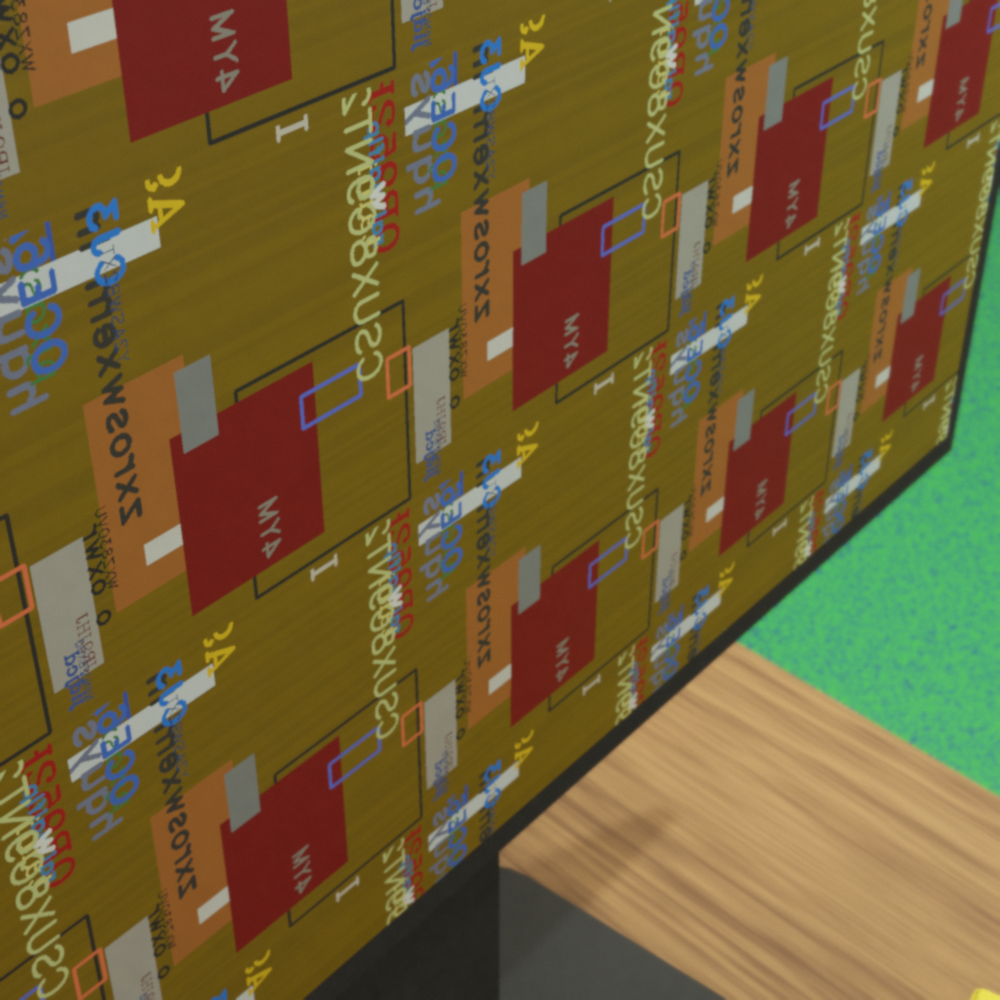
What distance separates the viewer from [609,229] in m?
0.421

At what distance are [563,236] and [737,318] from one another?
101 mm

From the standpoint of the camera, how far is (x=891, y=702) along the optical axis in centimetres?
173.9

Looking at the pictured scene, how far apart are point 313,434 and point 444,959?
8.74 inches

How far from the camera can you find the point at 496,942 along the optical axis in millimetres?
543

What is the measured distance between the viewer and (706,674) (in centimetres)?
77.9

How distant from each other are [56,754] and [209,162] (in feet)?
0.391

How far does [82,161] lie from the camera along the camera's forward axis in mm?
286

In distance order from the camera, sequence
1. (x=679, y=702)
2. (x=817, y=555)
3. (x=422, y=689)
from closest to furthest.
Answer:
(x=422, y=689) < (x=817, y=555) < (x=679, y=702)

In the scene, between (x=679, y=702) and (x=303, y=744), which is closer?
(x=303, y=744)

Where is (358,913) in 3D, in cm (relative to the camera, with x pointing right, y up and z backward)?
(-3.7, -10.9, -44.9)

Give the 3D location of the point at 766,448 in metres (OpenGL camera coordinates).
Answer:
(0.084, 0.016, -0.539)

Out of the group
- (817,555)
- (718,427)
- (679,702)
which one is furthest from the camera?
(679,702)

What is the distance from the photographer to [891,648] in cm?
180.9

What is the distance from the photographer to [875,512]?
637 millimetres

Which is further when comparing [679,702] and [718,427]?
[679,702]

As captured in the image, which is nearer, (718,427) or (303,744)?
(303,744)

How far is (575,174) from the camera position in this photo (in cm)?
40.0

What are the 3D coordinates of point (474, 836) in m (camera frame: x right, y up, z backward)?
(-0.007, -0.095, -0.483)

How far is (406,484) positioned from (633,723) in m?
0.176

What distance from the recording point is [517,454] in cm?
42.6

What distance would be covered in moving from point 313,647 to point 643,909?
0.319 metres

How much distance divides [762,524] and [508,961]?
0.196 meters
